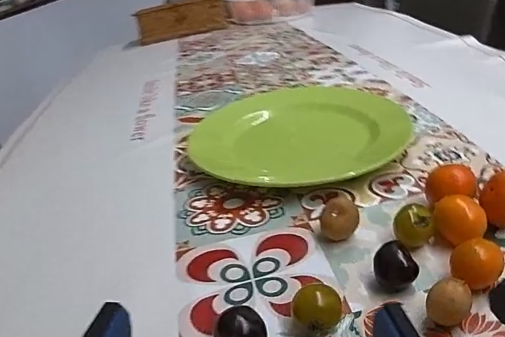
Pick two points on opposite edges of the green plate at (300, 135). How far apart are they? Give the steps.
Real span ≈ 21.6 cm
Opposite edges: (188, 144), (414, 129)
Span in the image = √((414 − 188)² + (144 − 129)²) = 226 px
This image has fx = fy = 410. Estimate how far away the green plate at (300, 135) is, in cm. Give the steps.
Depth = focal length × real span / span in the image = 410 × 21.6 / 226 = 39.2 cm
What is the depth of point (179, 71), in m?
0.74
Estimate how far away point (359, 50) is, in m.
0.69
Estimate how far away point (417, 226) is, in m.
0.24
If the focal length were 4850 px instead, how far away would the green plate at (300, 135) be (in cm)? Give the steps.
Depth = focal length × real span / span in the image = 4850 × 21.6 / 226 = 463.5 cm
